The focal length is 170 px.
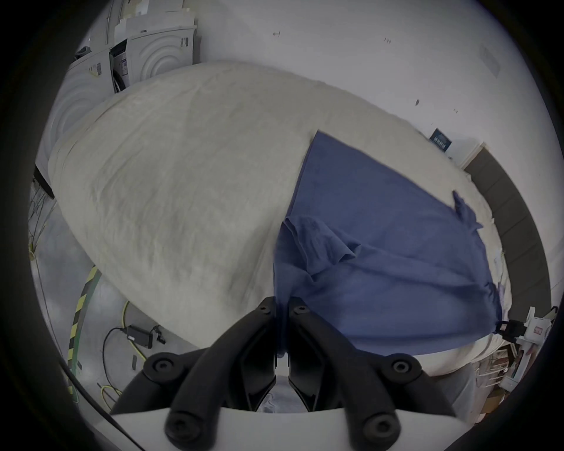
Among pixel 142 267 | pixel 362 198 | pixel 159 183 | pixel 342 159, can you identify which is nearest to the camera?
pixel 142 267

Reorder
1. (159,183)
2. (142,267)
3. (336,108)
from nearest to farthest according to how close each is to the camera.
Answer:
(142,267) < (159,183) < (336,108)

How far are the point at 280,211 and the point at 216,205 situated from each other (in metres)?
0.069

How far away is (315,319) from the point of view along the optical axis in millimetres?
78

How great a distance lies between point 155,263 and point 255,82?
583mm

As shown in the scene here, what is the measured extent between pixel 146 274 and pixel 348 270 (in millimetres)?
200

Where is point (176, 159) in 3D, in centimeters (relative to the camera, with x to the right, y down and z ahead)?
(-14.5, -9.1, 18.7)

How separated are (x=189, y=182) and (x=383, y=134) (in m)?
0.512

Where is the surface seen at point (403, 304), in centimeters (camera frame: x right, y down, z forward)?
(15.0, 9.7, 15.6)

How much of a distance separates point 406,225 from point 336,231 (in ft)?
0.449

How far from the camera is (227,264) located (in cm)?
14.0

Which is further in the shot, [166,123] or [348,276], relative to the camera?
[166,123]

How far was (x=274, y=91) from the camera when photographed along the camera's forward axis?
37.9 cm

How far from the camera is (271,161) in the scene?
0.705 ft

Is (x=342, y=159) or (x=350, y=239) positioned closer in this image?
(x=350, y=239)

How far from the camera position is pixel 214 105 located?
0.916 ft

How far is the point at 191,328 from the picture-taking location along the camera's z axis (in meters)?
0.108

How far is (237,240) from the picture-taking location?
6.01 inches

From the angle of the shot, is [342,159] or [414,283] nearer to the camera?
[414,283]

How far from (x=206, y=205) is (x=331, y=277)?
0.147 m

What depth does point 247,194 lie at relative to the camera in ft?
0.592

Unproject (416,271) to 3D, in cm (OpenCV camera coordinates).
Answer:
(18.6, 6.3, 17.7)

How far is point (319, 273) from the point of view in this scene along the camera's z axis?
0.154 metres
